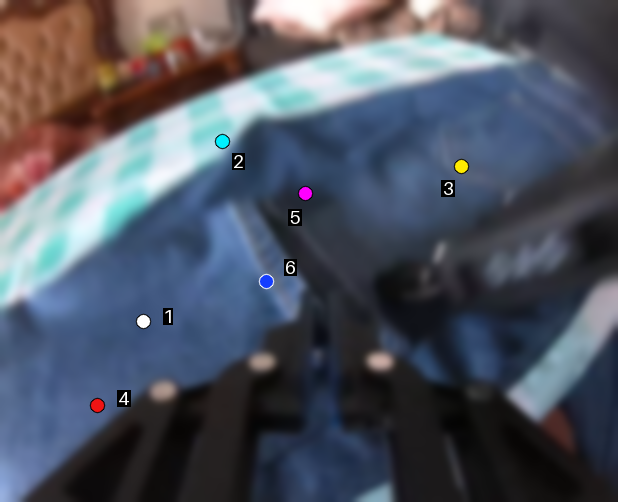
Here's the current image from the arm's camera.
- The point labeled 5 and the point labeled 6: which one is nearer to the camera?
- the point labeled 6
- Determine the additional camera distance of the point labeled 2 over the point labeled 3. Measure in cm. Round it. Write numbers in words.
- thirteen centimetres
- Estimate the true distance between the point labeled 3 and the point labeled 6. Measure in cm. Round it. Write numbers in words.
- sixteen centimetres
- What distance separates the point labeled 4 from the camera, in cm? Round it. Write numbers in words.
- fourteen centimetres
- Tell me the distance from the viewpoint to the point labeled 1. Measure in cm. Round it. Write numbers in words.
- seventeen centimetres
